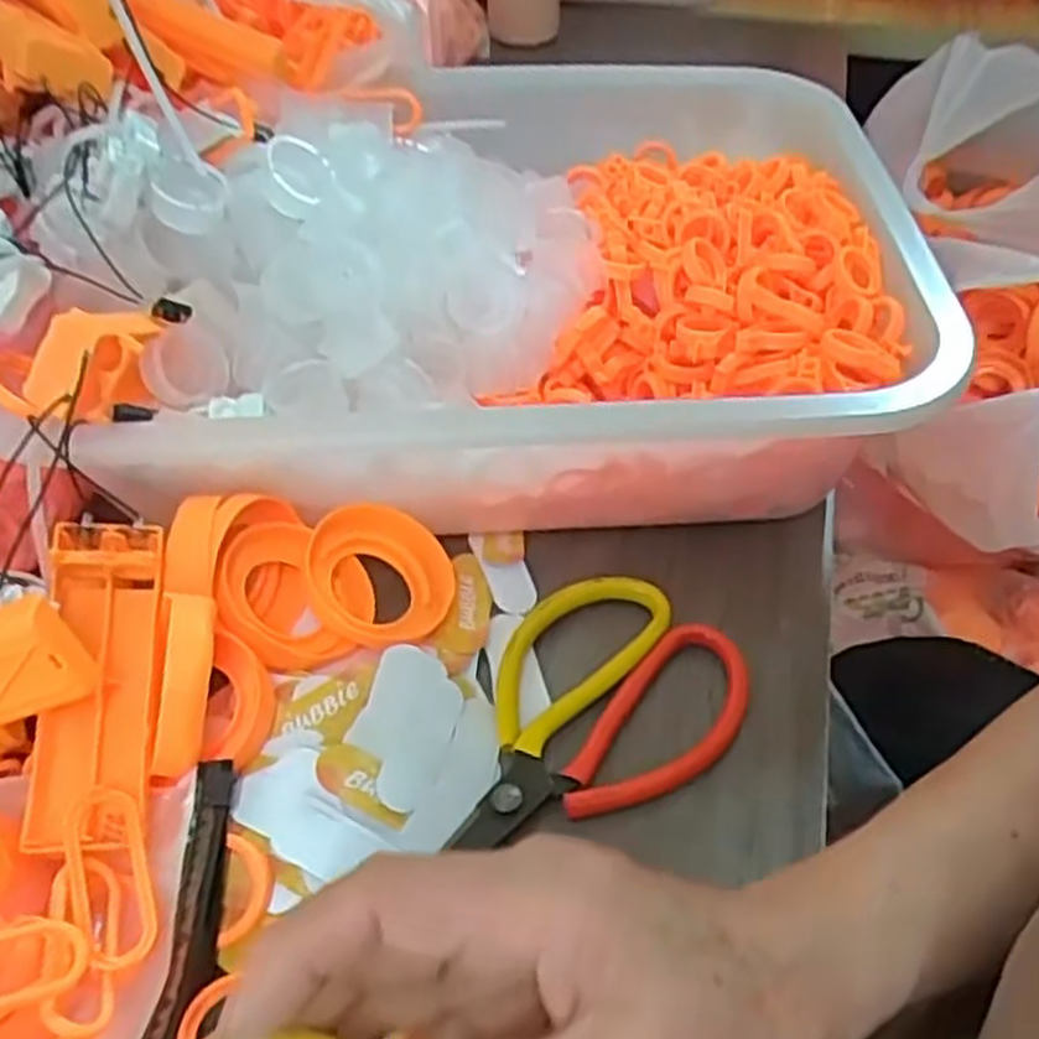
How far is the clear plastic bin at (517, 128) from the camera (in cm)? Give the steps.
Endpoints: (82, 434), (875, 434)
Actual size: about 36.7 cm
Apparent size = 875 - 82 = 793 px
Focal length: about 950 px
Depth = focal length * actual size / apparent size = 950 * 36.7 / 793 = 44.0 cm
